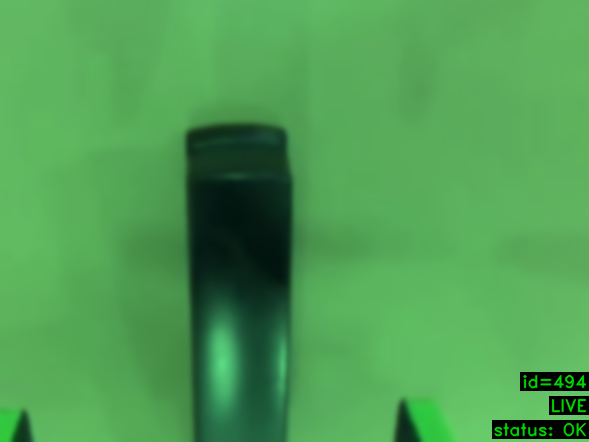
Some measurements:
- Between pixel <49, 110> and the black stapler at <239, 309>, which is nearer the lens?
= black stapler at <239, 309>
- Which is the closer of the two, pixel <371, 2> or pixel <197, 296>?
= pixel <197, 296>
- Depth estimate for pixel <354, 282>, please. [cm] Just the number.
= 23.0
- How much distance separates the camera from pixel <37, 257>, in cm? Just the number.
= 21.7
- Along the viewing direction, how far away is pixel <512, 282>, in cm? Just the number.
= 23.6
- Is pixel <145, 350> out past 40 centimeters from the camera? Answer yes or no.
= No
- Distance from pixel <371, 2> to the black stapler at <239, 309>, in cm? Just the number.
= 10.9
